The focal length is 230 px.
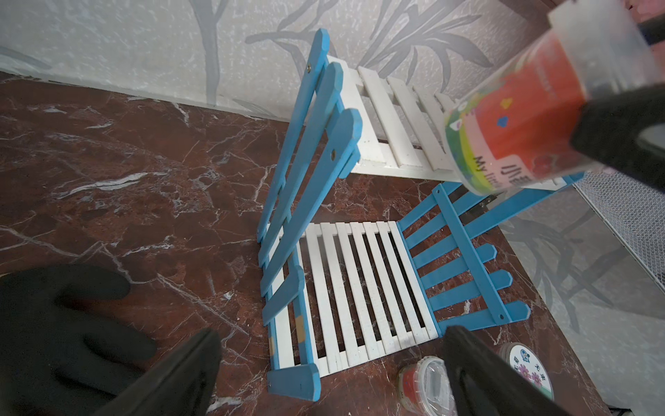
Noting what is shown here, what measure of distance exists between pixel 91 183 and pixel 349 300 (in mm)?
409

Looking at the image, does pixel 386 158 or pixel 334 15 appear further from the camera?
pixel 334 15

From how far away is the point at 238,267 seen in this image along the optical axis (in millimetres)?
346

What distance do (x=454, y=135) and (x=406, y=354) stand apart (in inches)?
14.46

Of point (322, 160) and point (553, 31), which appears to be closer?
point (553, 31)

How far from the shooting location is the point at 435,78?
2.004 feet

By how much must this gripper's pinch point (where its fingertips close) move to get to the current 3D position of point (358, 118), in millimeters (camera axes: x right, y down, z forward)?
(14, -93, 26)

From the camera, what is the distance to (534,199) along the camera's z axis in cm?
28.7

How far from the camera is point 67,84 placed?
38.4cm

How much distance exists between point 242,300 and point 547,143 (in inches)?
13.58

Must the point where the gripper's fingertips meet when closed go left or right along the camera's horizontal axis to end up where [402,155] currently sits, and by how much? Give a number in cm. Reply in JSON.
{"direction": "right", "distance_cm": 4.7}

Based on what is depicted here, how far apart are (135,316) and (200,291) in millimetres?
68

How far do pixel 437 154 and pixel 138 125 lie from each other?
0.474 m

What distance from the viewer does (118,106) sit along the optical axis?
0.400 m

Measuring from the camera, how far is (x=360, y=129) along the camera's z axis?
121 millimetres

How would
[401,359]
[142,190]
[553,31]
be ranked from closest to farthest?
[553,31], [142,190], [401,359]

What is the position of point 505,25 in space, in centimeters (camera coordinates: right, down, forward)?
(40.2, -39.1, 53.6)

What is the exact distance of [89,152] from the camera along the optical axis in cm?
34.4

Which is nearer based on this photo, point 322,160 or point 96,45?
point 322,160

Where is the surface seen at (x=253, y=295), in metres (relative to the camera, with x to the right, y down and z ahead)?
(-0.111, 0.118, 0.334)

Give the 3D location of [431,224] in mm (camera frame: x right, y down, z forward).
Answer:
(181, 29, 422)

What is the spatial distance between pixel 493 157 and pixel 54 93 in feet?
1.950

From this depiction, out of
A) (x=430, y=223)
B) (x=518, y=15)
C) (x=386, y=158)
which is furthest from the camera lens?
(x=518, y=15)

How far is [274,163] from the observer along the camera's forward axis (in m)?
0.472

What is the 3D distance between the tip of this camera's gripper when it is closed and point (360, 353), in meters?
0.284

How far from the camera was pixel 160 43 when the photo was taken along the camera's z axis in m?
0.405

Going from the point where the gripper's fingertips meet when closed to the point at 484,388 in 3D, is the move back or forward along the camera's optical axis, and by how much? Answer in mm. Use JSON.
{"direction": "back", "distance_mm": 24}
